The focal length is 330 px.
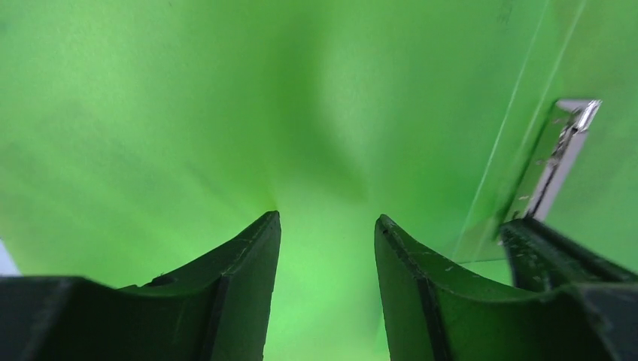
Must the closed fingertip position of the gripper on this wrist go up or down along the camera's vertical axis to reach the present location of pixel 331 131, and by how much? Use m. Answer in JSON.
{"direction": "up", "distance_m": 0.043}

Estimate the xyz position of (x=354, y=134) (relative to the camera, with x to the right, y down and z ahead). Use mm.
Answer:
(15, -23, 159)

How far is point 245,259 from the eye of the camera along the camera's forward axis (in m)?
0.091

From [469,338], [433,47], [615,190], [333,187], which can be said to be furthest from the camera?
[615,190]

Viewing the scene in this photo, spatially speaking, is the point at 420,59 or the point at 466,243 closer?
the point at 420,59

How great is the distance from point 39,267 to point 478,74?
0.236 metres

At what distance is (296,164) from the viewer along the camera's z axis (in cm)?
16.0

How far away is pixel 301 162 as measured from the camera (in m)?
0.160

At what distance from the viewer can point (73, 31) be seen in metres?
0.114

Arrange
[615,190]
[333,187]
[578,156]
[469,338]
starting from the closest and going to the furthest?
1. [469,338]
2. [333,187]
3. [578,156]
4. [615,190]

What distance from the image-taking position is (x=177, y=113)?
0.136 metres

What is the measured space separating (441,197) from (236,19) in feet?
0.468

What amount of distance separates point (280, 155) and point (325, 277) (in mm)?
92

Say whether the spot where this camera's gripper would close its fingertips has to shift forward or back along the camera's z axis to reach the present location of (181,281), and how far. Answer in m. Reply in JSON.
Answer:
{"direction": "back", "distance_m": 0.076}

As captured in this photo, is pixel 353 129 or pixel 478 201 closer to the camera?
pixel 353 129

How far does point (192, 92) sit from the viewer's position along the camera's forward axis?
13.3cm

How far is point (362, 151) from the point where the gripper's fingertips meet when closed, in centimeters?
4.2

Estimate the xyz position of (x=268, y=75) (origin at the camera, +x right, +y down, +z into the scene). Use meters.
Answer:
(-0.023, -0.044, 0.136)

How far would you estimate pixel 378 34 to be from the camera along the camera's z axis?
5.38 inches

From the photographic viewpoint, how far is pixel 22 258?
156mm

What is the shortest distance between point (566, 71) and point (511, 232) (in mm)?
94

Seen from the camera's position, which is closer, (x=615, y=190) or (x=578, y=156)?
(x=578, y=156)

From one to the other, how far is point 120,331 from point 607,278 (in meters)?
0.195

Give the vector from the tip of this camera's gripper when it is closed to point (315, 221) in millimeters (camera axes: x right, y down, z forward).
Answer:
(-5, 3, 32)

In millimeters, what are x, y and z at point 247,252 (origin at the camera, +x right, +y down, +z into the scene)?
(-23, 21, 96)

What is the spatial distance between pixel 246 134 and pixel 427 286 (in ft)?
0.344

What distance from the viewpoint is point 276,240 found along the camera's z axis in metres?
0.144
